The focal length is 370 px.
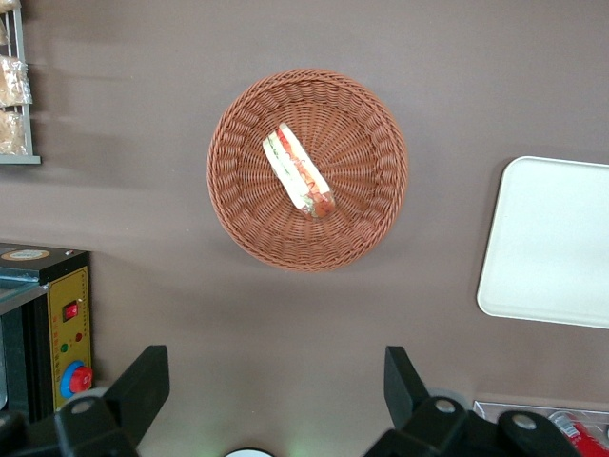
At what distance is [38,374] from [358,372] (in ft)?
1.644

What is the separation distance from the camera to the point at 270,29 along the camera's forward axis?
1.805ft

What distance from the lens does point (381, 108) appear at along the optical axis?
513 millimetres

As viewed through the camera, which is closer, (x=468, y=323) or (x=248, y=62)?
(x=248, y=62)

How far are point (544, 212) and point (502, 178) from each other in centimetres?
9.1

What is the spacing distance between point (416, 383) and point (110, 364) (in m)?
0.708

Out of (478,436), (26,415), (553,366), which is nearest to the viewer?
(478,436)

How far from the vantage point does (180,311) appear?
2.124ft

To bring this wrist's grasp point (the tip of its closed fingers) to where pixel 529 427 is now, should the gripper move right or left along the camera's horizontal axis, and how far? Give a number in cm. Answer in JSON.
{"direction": "right", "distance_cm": 6.9}

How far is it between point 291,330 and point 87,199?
0.411 meters

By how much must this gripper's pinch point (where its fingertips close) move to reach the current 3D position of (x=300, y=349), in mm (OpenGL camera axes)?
(0, -154, -489)

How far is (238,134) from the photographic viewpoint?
21.96 inches

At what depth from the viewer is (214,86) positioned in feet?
1.868

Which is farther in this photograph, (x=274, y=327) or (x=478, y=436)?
(x=274, y=327)

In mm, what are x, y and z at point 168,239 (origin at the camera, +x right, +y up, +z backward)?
(-233, -10, -622)

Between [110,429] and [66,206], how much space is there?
0.640 meters

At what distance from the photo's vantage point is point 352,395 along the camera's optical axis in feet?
2.188

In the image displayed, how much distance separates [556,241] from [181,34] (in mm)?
674

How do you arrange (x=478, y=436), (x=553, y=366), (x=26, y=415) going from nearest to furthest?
(x=478, y=436) < (x=26, y=415) < (x=553, y=366)

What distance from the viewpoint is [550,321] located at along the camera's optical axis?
2.041 feet

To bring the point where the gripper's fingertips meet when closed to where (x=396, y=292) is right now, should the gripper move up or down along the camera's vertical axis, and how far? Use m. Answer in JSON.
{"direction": "down", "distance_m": 0.048}

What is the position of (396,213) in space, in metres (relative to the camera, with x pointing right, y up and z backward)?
(0.131, 0.029, -0.541)

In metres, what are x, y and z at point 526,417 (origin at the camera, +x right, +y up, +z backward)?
(0.058, -0.048, -0.096)

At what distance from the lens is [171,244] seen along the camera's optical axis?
62.3 centimetres

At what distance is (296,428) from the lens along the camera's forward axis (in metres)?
0.686

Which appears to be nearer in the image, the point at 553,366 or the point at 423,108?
the point at 423,108

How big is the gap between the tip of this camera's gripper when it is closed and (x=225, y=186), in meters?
0.437
